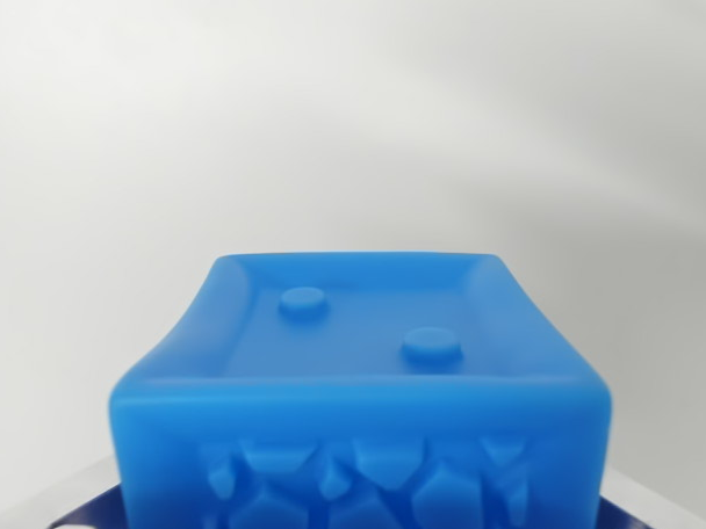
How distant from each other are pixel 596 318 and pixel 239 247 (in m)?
0.16

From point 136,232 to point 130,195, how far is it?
0.052 feet

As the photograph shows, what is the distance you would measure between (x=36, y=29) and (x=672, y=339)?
0.29m

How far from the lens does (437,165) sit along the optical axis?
240mm

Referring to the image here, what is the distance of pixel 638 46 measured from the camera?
0.23 meters

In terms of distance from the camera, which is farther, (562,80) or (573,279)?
(573,279)

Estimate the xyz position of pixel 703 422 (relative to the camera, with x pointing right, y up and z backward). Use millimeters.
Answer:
(162, -73, -270)

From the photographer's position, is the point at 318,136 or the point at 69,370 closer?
the point at 318,136

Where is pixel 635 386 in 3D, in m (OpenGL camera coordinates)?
(0.128, -0.056, -0.266)

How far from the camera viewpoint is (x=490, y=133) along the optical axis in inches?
9.28

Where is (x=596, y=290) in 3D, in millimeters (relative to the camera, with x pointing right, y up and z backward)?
(105, -11, -253)

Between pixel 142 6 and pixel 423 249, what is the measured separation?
0.14m

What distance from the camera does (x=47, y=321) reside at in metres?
0.26

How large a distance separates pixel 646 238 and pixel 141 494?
0.23 m

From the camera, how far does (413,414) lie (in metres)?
0.07

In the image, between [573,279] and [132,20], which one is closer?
[132,20]

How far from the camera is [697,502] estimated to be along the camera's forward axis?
282 mm

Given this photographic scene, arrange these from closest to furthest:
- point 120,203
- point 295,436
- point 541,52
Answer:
point 295,436, point 541,52, point 120,203

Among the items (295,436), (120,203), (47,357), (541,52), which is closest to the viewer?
(295,436)

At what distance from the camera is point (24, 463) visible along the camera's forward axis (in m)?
0.28

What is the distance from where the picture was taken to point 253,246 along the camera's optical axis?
0.824ft

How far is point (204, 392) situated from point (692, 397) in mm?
266

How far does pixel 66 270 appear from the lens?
25.6 centimetres
